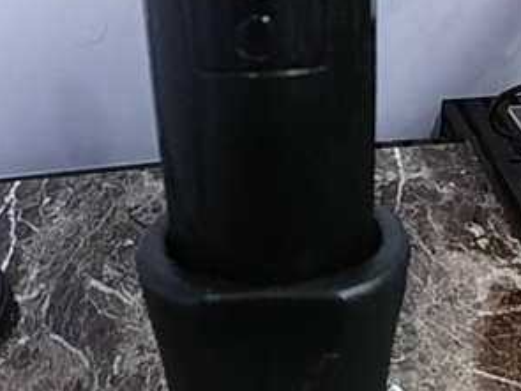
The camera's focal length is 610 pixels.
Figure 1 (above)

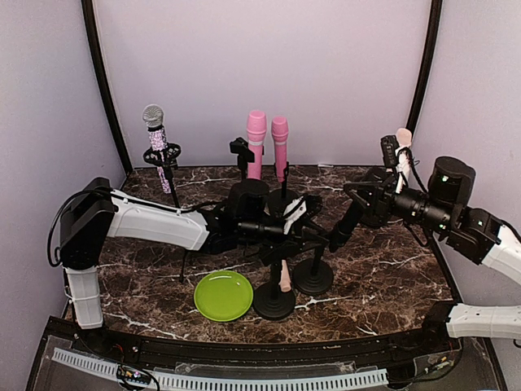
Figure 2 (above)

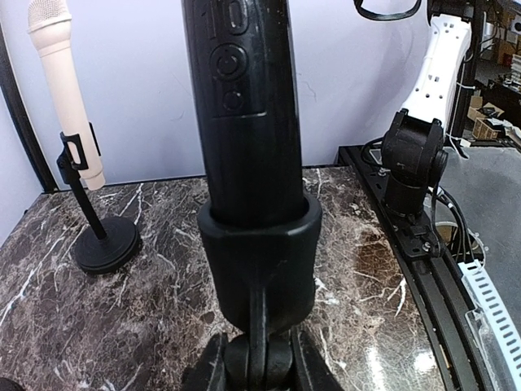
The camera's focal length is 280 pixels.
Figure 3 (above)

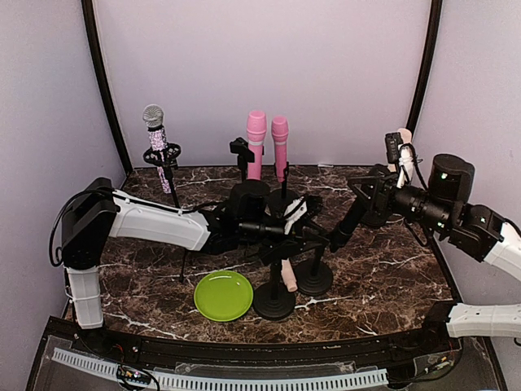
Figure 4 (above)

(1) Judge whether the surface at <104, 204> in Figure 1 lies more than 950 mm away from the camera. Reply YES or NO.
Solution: NO
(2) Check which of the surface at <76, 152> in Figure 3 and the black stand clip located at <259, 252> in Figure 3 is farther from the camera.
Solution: surface at <76, 152> in Figure 3
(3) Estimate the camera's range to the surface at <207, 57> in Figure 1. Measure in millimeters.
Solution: 74
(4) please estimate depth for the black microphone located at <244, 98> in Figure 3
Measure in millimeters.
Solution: 74
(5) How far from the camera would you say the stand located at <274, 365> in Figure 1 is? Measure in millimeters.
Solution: 84
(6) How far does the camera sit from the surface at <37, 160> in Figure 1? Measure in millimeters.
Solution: 609
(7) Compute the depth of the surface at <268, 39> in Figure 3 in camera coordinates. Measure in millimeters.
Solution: 69
